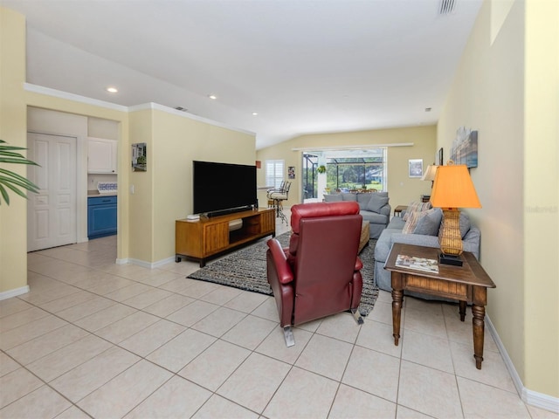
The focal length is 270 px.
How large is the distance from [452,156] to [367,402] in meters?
4.00

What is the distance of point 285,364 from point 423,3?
3339mm

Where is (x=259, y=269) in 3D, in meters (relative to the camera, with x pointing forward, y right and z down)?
(3.70, -0.27, 0.82)

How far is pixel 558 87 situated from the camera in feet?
4.59

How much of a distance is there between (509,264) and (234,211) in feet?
13.0

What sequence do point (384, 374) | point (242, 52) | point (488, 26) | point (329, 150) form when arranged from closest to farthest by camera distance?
point (384, 374) < point (488, 26) < point (242, 52) < point (329, 150)

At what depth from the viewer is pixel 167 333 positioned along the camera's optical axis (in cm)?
219

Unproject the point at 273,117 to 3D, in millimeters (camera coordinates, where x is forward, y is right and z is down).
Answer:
(6898, -145, -2360)

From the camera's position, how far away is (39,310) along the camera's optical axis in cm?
254

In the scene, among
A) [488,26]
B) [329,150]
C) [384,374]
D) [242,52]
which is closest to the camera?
[384,374]

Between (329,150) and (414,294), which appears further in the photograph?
(329,150)

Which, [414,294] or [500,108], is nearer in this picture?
[500,108]

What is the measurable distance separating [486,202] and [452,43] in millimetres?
2214

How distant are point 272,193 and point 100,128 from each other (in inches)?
173

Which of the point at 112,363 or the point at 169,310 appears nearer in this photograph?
the point at 112,363

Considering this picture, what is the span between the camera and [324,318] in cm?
243

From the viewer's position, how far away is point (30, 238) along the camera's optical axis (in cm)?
463

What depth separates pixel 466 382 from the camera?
163cm

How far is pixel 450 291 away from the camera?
181 cm

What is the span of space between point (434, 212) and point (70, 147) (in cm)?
622

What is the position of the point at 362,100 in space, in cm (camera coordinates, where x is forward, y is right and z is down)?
(557, 172, -225)

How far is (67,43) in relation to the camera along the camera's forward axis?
320cm

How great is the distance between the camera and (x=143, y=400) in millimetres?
1512
